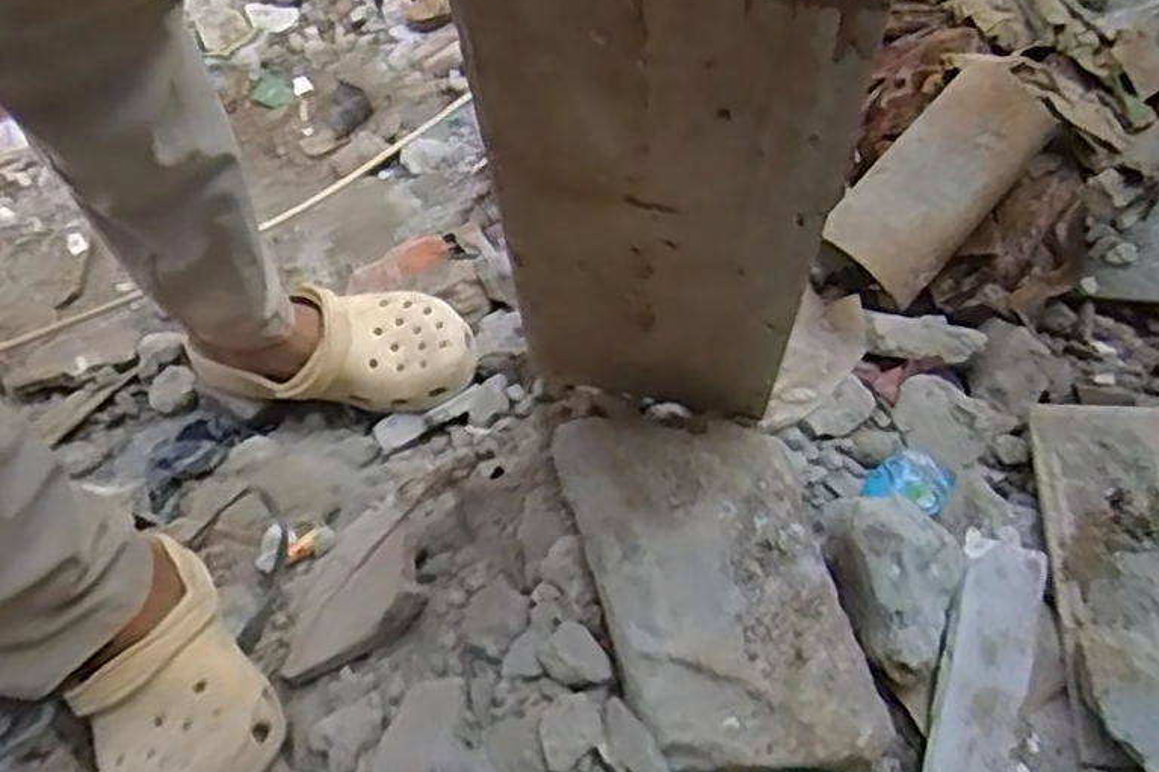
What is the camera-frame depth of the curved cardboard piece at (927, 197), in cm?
77.2
